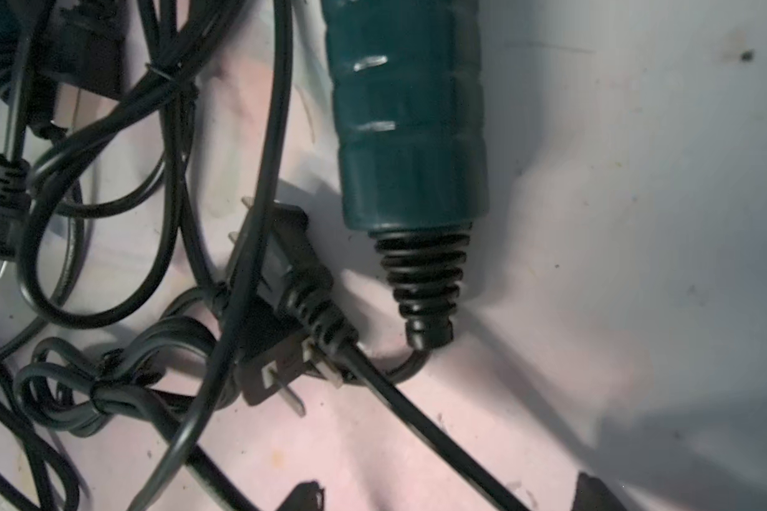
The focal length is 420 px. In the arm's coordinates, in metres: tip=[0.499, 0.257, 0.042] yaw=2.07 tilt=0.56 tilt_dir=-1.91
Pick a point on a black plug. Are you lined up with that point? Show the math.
Black plug: at (86, 51)
Spot straight below the gripper: (460, 462)
Gap right in the image ≈ -0.132 m
Gap up in the image ≈ 0.112 m
Image right, in the arm's axes = (cos(yaw), sin(yaw)) = (cos(2.07), sin(2.07)) = (-0.479, 0.878)
Image up, in the arm's axes = (-sin(yaw), cos(yaw)) = (-0.878, -0.479)
Move = gap right * image right + gap up * image up = -0.132 * (-0.479, 0.878) + 0.112 * (-0.878, -0.479) = (-0.035, -0.170) m
Target = tip + move = (0.499, 0.257) + (-0.035, -0.170) = (0.464, 0.087) m
Length of the move = sqrt((-0.035)^2 + (-0.170)^2) = 0.174 m
Lined up (within 0.02 m)? 0.174 >= 0.02, so no
